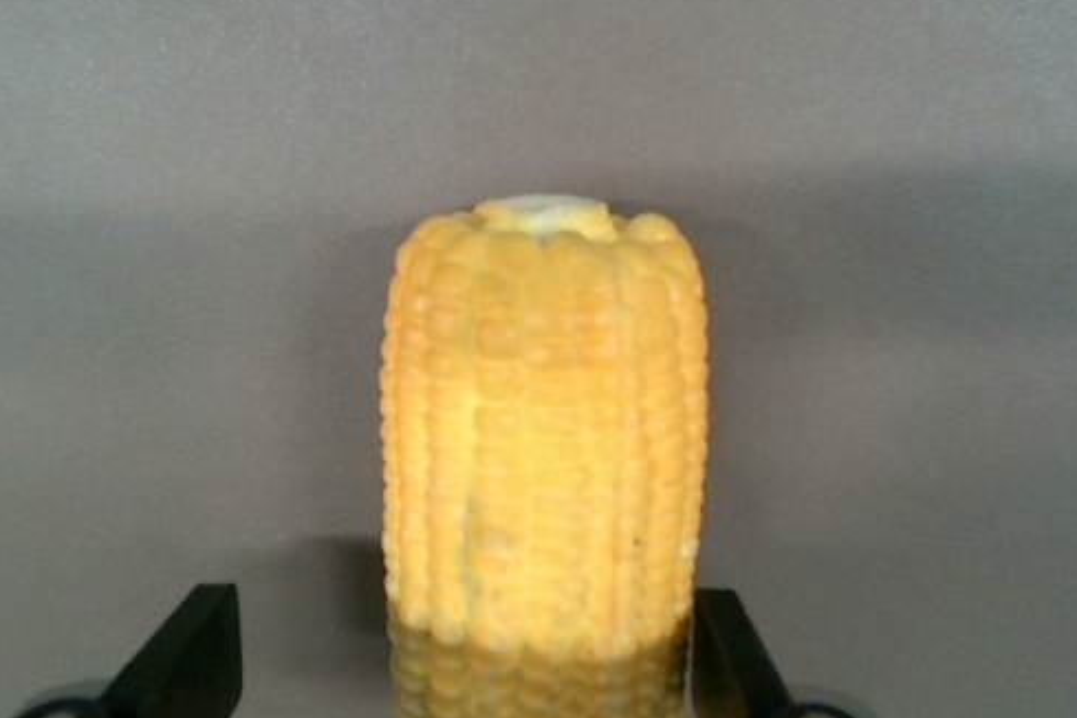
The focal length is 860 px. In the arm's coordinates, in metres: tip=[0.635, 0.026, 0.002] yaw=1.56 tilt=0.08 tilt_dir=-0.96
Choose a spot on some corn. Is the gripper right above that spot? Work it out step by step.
Corn: at (542, 434)
Spot straight below the gripper: (473, 615)
Offset right in the picture ≈ 0.015 m
Offset up in the picture ≈ 0.050 m
Picture right, in the arm's axes = (cos(yaw), sin(yaw)) = (cos(1.56), sin(1.56)) = (0.011, 1.000)
Picture up, in the arm's axes = (-sin(yaw), cos(yaw)) = (-1.000, 0.011)
Move = offset right * picture right + offset up * picture up = 0.015 * (0.011, 1.000) + 0.050 * (-1.000, 0.011) = (-0.050, 0.016) m
New position = tip + move = (0.635, 0.026) + (-0.050, 0.016) = (0.585, 0.042) m
Distance to move = sqrt((-0.050)^2 + 0.016^2) = 0.052 m
Lined up (within 0.02 m)? 0.052 >= 0.02, so no
